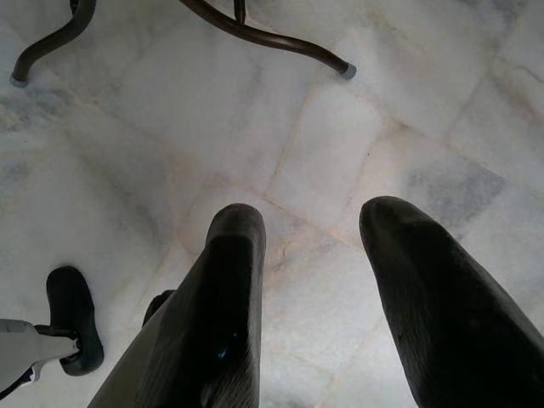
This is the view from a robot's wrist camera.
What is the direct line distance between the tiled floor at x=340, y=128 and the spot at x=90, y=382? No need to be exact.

About 67 centimetres.

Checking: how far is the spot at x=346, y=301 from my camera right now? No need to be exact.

About 64 centimetres.

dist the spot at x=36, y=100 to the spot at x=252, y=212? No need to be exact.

About 73 centimetres.

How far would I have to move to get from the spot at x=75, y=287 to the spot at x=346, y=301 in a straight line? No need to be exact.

About 50 centimetres.

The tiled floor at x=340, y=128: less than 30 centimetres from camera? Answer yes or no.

No.

